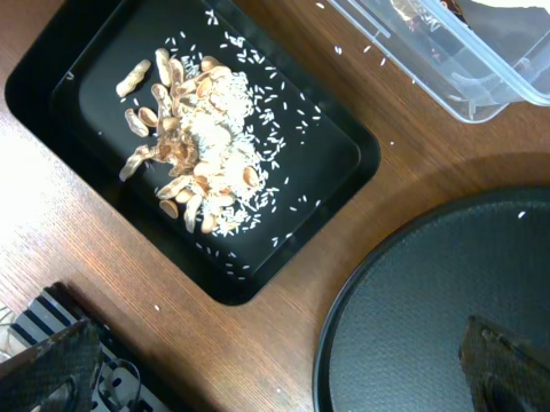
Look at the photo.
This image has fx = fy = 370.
distance camera pixel <85, 144>
In mm, please. A rough figure will do. Digits only.
350

Where along the depth axis is pixel <417, 49>, counting from the camera in mm? A rough figure will do. Digits only.
300

How far is pixel <269, 166> located from pixel <417, 49> in mm? A rough figure will do. Digits only.
156

